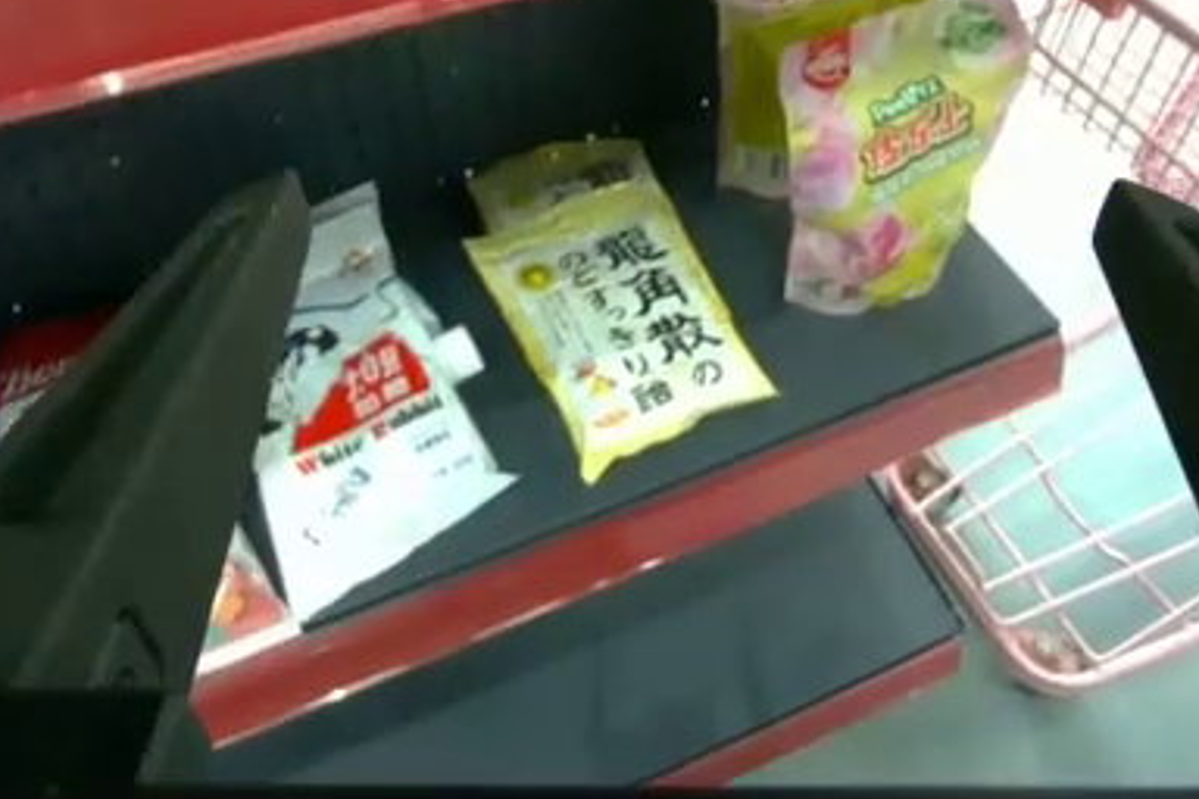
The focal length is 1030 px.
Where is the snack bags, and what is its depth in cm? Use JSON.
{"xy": [619, 304], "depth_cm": 65.6}
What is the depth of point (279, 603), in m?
0.549
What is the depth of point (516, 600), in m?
0.594
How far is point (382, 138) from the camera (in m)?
0.703
